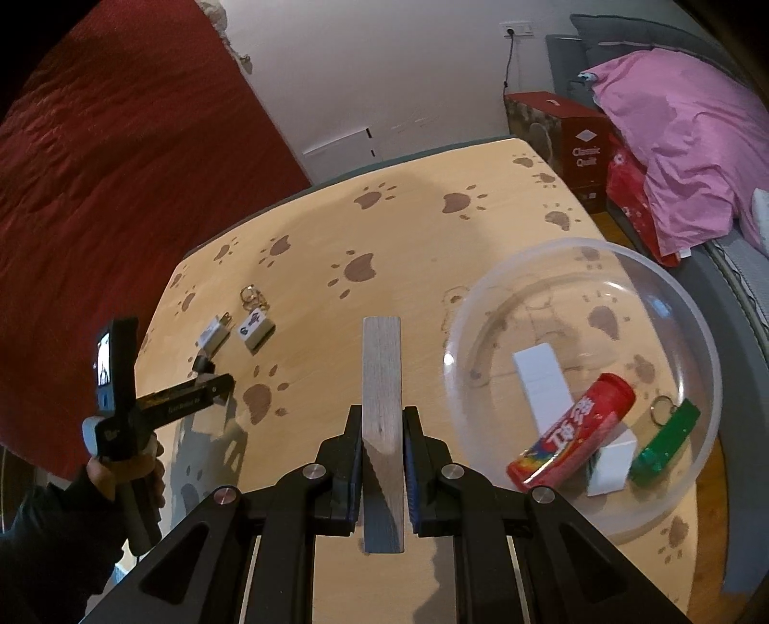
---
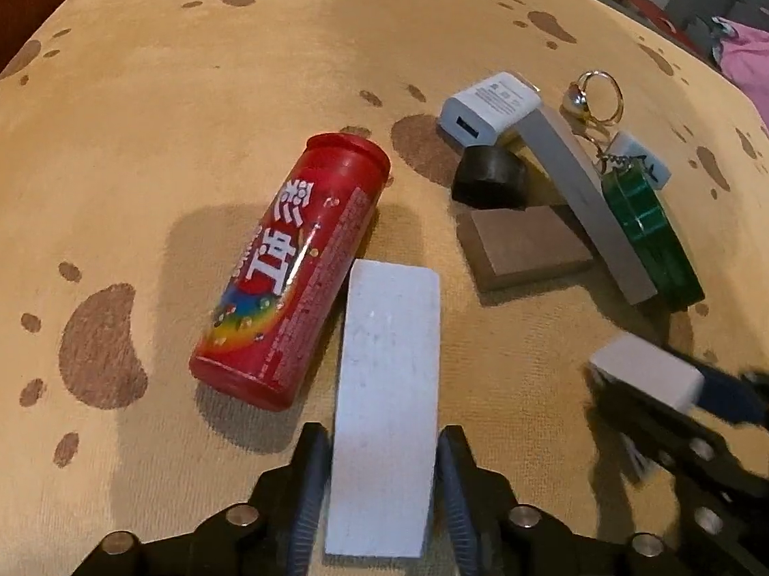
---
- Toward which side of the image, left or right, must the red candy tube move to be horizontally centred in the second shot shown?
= right
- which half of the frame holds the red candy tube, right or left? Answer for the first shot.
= right
